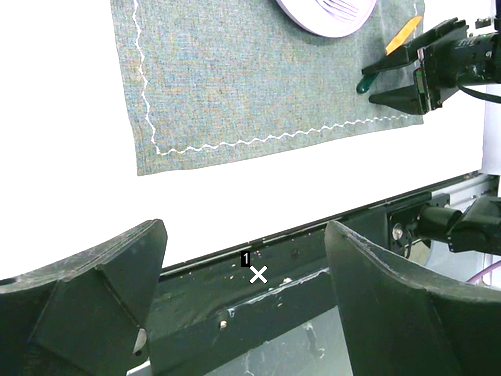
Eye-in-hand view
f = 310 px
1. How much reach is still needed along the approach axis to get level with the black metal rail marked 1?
8.2 cm
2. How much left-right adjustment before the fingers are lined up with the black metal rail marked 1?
right: 1.0 cm
